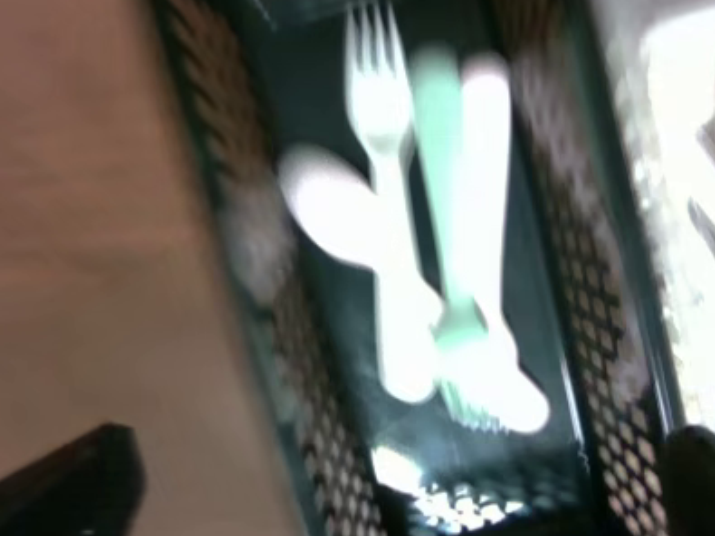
Question: Looking at this photo, is the spot at (107,138) farther from the camera than the spot at (578,33)? Return a boolean.
Answer: true

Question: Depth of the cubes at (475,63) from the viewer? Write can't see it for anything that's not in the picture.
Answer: can't see it

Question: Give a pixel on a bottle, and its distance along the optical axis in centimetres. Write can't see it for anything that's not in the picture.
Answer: can't see it

Question: Given 30 centimeters, is the spot at (279,198) nearer the camera than that? Return a boolean.
Answer: true

Question: At which pixel can you see a fork, and how far away, in centimetres? Write can't see it for anything that's not in the picture.
Answer: (379,124), 26.1 centimeters

